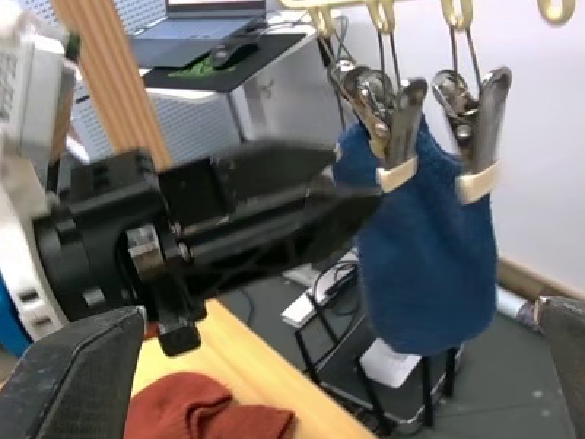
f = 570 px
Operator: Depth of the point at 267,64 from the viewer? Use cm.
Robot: 107.2 centimeters
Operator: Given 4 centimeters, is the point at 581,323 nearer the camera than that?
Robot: no
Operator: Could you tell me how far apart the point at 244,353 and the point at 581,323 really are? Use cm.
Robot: 35.7 centimeters
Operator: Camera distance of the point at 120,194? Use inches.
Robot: 7.2 inches
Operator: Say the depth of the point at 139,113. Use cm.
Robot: 51.2 centimeters
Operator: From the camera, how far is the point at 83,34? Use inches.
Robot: 18.3 inches
